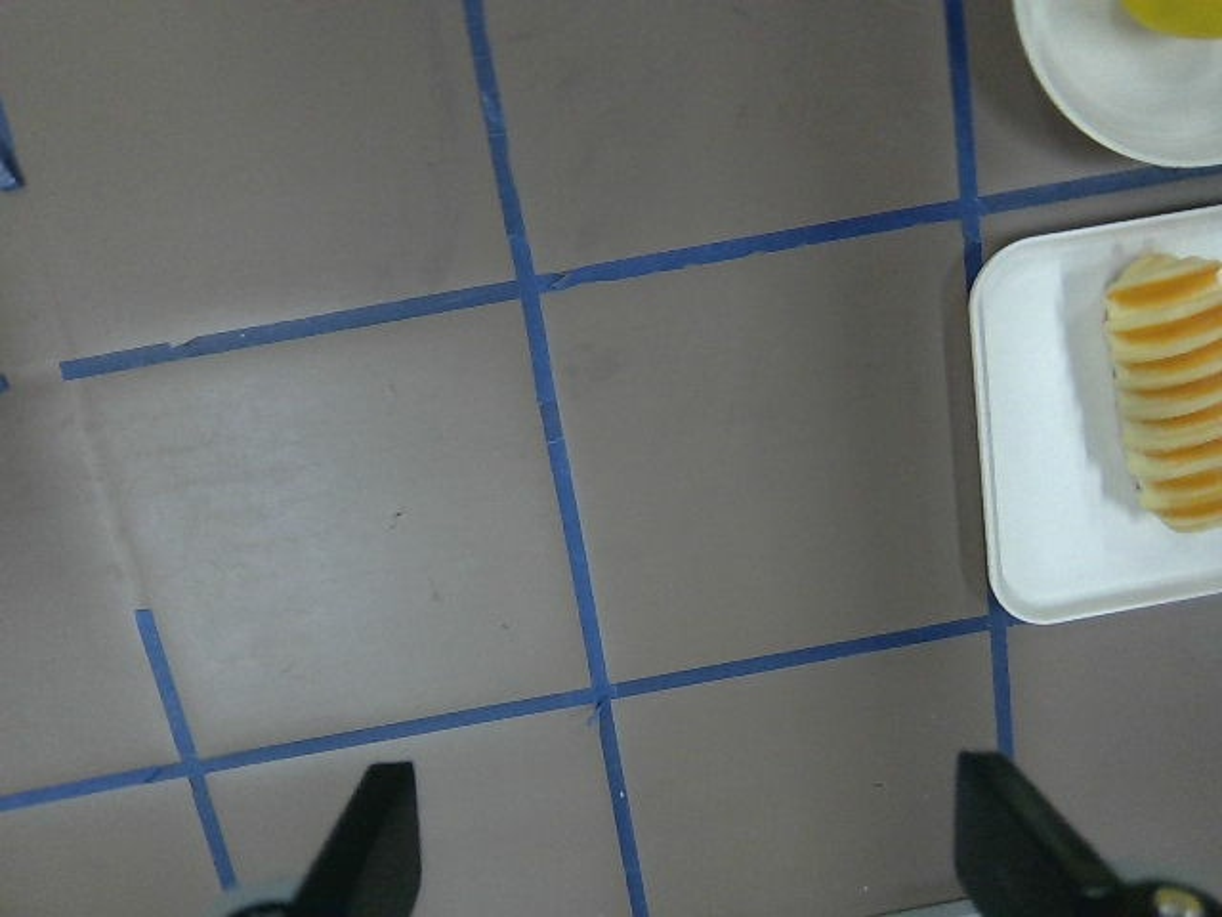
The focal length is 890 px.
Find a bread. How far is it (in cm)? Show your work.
Position in the image: (1165, 304)
Endpoints: (1163, 255), (1163, 520)
Span in the image = 520 - 255 = 265 px
Actual span ~ 14.4 cm
Depth = focal length * actual span / span in the image = 890 * 14.4 / 265 = 48.4 cm
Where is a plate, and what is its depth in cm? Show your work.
Position in the image: (1075, 549)
Endpoints: (1095, 228), (1095, 614)
Span in the image = 614 - 228 = 386 px
Actual span ~ 22.2 cm
Depth = focal length * actual span / span in the image = 890 * 22.2 / 386 = 51.2 cm
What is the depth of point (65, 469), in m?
0.481
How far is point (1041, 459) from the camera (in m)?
0.505
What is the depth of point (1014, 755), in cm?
55.0
